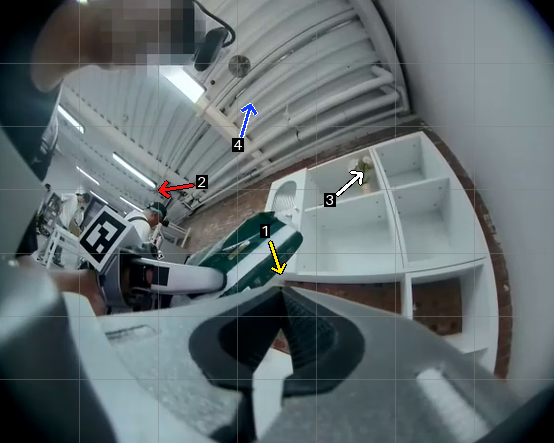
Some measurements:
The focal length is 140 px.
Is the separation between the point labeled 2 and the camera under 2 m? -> No.
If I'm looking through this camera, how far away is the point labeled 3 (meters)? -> 0.64 m.
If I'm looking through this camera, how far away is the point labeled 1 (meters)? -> 0.64 m.
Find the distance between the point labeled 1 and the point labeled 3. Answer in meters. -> 0.64 m.
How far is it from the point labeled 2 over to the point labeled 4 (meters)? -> 3.83 m.
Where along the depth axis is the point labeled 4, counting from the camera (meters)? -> 1.37 m.
